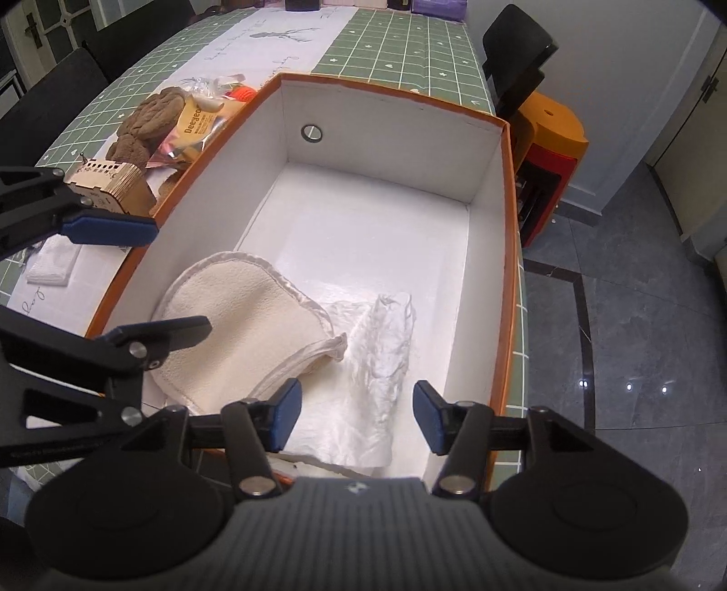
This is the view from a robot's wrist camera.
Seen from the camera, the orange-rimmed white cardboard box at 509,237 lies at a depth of 20 cm.
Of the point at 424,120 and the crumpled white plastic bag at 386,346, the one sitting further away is the point at 424,120.
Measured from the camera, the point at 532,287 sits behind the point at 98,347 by 111 cm.
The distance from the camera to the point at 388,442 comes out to 20 cm.
